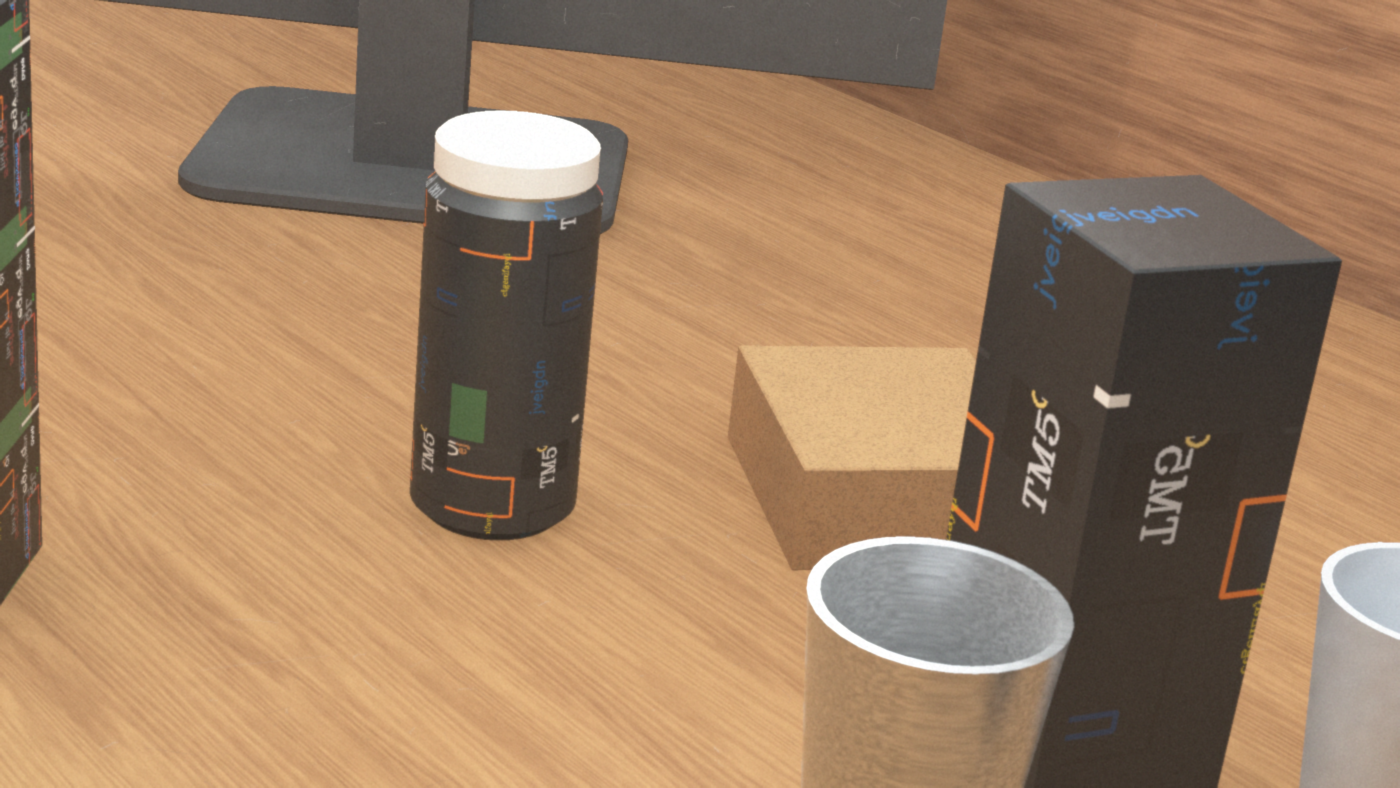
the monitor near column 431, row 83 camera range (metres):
1.127
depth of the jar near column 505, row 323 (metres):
0.772
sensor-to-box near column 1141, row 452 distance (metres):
0.610
